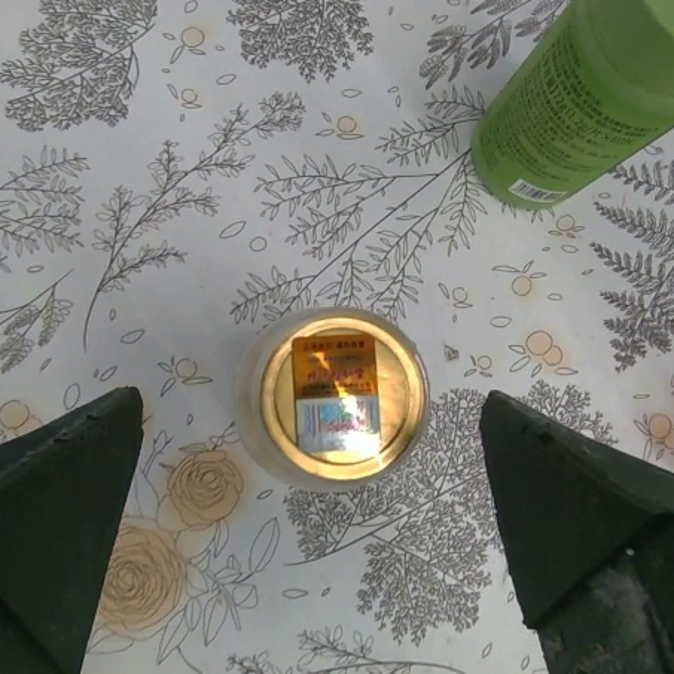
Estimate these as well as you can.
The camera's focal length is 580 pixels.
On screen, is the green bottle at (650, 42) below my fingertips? No
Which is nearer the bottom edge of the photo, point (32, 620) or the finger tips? Point (32, 620)
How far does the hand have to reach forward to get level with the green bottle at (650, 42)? 0.062 meters
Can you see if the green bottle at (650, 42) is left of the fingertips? No
